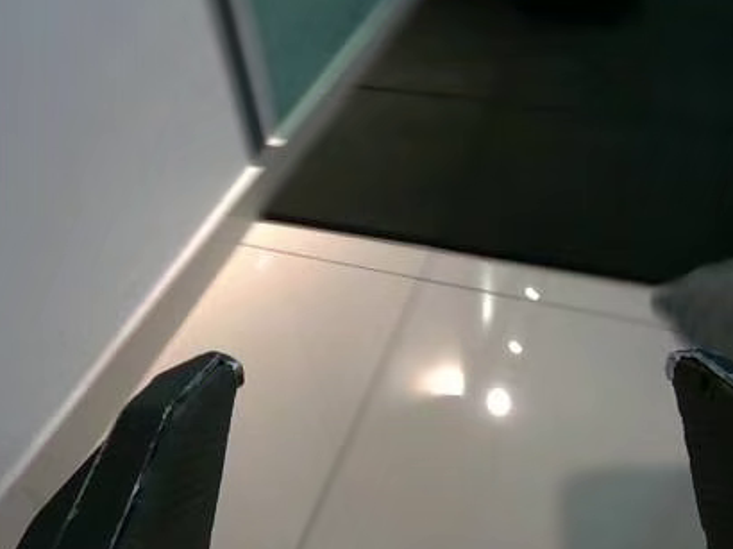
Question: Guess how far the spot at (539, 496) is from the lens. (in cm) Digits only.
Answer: 95.3

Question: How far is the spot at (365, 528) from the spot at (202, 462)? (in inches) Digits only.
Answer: 36.0

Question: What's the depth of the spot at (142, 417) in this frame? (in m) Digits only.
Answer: 0.087

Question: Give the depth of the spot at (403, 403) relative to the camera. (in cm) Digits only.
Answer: 108.4

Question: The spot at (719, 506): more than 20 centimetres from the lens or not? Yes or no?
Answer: no

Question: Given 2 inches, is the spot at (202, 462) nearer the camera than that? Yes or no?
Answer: no

